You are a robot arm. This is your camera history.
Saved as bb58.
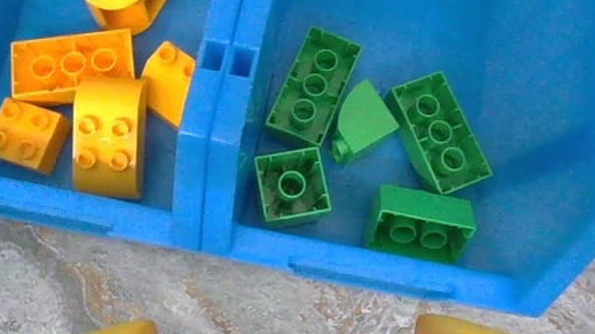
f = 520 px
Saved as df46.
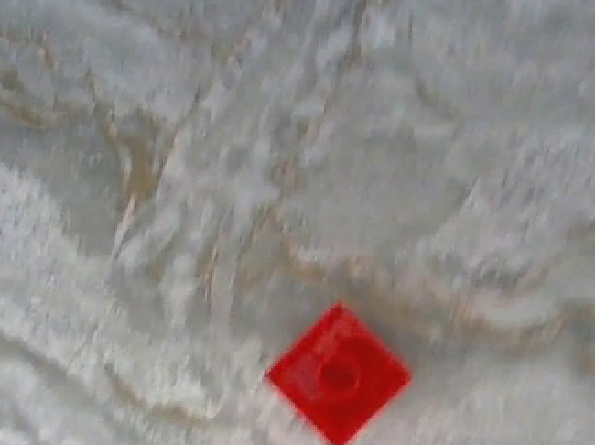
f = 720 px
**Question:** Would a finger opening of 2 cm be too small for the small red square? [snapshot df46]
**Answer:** Yes

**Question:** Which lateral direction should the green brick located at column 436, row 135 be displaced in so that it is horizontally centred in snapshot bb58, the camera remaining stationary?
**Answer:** left

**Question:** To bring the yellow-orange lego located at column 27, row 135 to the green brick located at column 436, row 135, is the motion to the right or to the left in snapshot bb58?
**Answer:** right

